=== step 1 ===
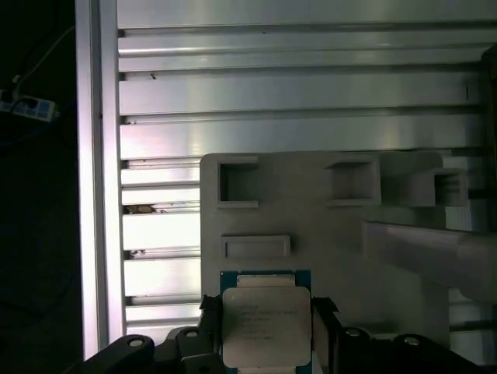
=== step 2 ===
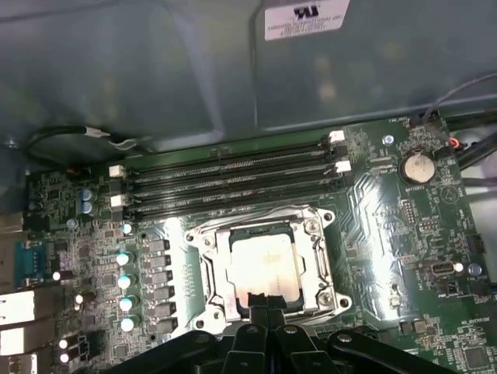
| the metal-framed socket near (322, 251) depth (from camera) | 0.201 meters |
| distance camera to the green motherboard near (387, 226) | 0.208 meters |
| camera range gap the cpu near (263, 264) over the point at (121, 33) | 0.089 meters |
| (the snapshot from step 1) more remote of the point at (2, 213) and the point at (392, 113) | the point at (2, 213) |
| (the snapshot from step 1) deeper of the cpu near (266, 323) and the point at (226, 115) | the point at (226, 115) |
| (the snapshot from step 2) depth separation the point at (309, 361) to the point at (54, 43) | 0.023 meters |
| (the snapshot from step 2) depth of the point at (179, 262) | 0.210 meters |
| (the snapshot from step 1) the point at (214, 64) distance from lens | 0.277 meters |
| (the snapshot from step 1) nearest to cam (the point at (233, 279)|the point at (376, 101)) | the point at (233, 279) |
